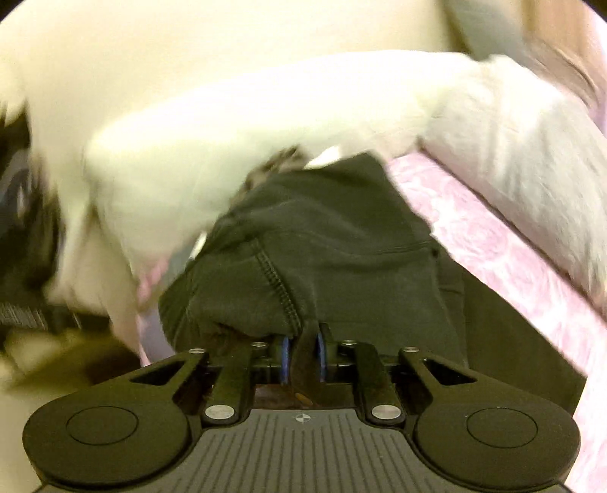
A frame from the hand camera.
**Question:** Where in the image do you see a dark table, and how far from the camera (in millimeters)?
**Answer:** I can't answer that: there isn't a dark table in the photo.

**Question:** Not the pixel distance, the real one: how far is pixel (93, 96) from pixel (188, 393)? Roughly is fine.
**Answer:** Roughly 716mm.

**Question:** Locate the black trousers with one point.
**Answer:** (323, 257)

